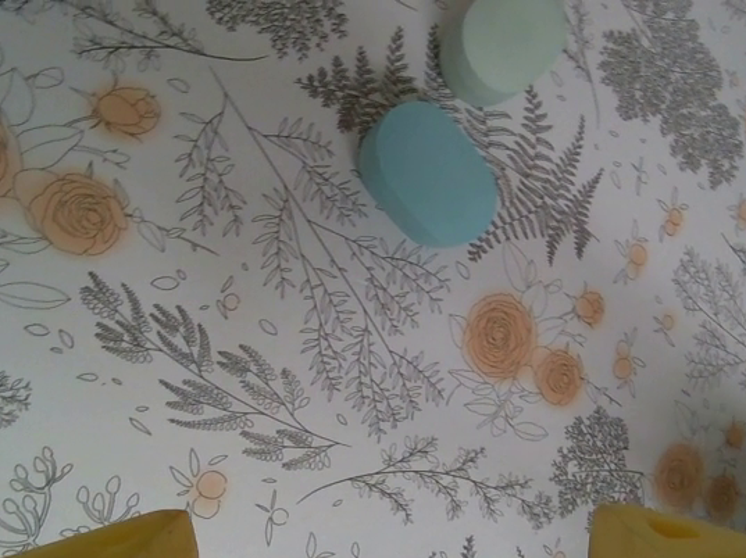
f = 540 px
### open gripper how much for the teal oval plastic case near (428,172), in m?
approximately 0.058 m

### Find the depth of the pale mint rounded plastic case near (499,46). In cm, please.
approximately 21.9 cm

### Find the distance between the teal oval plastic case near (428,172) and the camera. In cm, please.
approximately 20.5 cm

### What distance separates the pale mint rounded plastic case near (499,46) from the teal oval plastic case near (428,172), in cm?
approximately 6.5 cm

